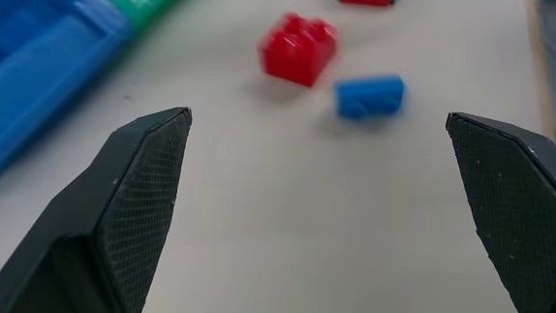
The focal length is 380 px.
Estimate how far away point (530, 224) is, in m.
0.068
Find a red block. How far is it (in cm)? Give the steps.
Location: (298, 48)
Edges: (266, 37), (330, 58)
Apparent span = √((330 − 266)² + (58 − 37)²) = 67 px
Real span ≈ 3.6 cm
Depth = focal length × real span ÷ apparent span = 380 × 3.6 ÷ 67 = 20.4 cm
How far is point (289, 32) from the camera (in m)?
0.207
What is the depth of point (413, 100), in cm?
19.0
